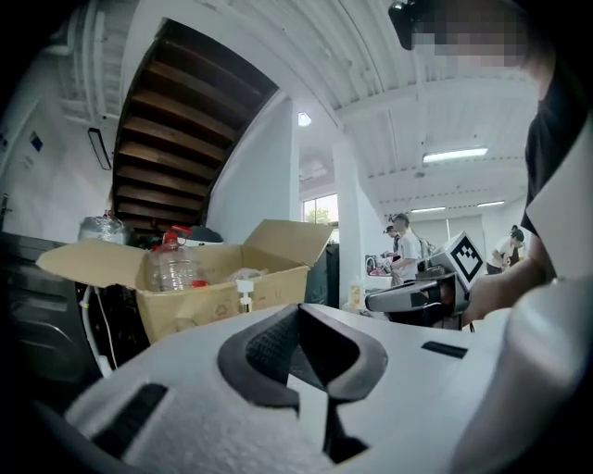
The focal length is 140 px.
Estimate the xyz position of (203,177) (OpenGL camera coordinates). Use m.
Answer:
(-1.131, 0.710, -1.448)

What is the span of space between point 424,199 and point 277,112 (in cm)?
470.7

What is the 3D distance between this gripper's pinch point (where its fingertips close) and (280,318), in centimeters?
3.1

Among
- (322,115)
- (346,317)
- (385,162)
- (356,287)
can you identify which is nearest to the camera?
(346,317)

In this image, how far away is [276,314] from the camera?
0.089 metres

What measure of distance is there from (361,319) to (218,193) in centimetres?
224.3

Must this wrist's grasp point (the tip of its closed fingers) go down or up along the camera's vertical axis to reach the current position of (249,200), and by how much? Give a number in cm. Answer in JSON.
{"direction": "up", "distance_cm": 37.6}

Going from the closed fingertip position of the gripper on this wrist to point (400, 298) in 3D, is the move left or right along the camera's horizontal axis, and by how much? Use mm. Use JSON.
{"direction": "right", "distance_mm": 130}

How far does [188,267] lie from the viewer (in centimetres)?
47.0

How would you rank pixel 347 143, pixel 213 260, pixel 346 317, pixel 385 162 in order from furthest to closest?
pixel 385 162, pixel 347 143, pixel 213 260, pixel 346 317

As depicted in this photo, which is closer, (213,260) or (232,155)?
(213,260)

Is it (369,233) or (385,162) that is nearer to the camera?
(385,162)

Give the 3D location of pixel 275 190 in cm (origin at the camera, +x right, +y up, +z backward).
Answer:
(-15.5, 33.7, -100.6)

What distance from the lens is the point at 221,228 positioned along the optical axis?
1.575 meters

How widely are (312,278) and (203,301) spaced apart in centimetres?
100.9

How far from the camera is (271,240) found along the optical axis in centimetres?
80.5

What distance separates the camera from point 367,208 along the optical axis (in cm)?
445.0

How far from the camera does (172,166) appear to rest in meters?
1.143

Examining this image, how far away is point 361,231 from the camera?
1.448m

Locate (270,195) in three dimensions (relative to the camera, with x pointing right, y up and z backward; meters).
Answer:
(-0.202, 0.304, -1.038)

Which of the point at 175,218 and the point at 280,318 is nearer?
the point at 280,318

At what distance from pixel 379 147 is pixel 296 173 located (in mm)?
1982

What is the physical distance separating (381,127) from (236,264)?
244.7 cm

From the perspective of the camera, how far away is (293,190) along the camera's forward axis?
36.80 inches

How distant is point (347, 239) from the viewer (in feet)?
4.856

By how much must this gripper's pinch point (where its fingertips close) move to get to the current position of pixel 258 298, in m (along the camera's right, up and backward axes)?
(-0.116, -0.125, -0.257)

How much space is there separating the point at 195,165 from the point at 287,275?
5.759 ft
